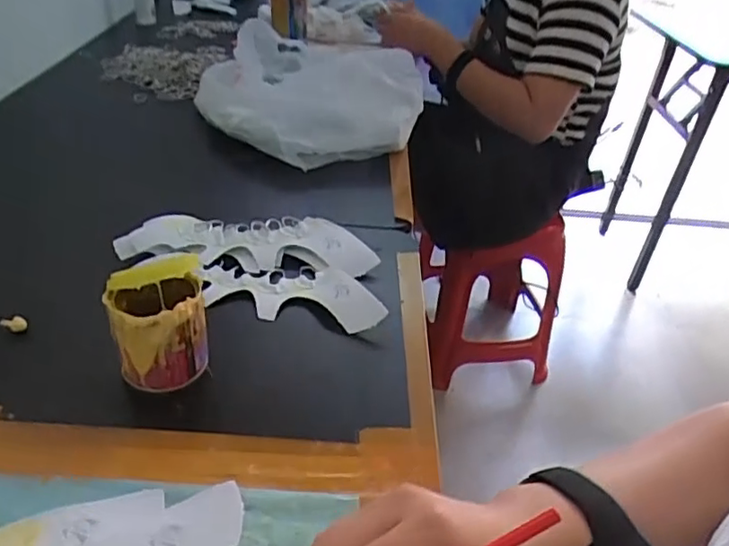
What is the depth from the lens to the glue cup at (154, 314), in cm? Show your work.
Edge pixels: (155, 258), (154, 392)
Real size across the line of sight ≈ 10.1 cm
Size in the image = sqrt((155 - 154)^2 + (392 - 258)^2) = 134 px
Focal length ≈ 610 px
Depth = focal length * real size / size in the image = 610 * 10.1 / 134 = 46.0 cm
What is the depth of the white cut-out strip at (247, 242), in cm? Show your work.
Edge pixels: (113, 242), (374, 251)
Real size across the line of sight ≈ 26.4 cm
Size in the image = sqrt((374 - 113)^2 + (251 - 242)^2) = 261 px
Depth = focal length * real size / size in the image = 610 * 26.4 / 261 = 61.7 cm
